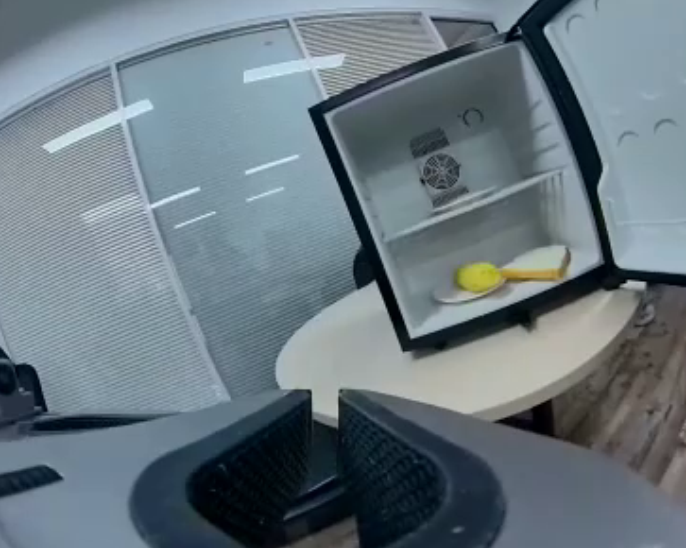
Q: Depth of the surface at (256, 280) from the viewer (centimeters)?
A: I'd say 140.1 centimeters.
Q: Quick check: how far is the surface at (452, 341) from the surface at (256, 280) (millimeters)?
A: It comes to 1097 millimeters.
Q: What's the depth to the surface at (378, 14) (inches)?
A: It's 62.9 inches away.
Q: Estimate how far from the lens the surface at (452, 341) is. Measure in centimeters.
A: Somewhere near 51.8 centimeters.
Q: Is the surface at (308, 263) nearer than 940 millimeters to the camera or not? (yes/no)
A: no
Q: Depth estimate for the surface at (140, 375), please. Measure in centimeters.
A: Looks like 122.8 centimeters.
